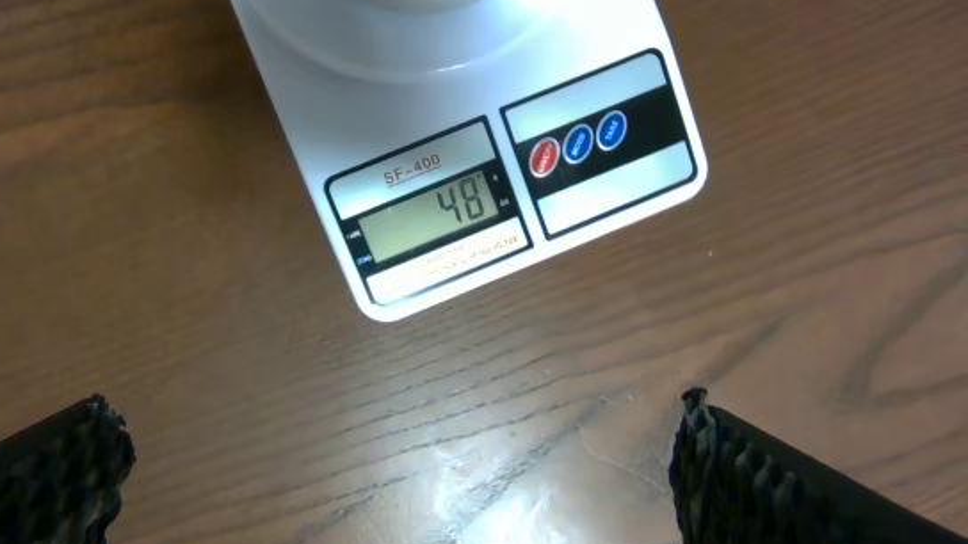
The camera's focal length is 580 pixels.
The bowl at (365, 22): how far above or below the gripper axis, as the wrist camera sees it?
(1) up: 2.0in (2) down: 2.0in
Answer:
1
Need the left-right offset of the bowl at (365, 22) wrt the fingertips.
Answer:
left: 0.5in
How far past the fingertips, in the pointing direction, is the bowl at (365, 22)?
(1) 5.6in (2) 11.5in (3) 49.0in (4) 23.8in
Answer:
1
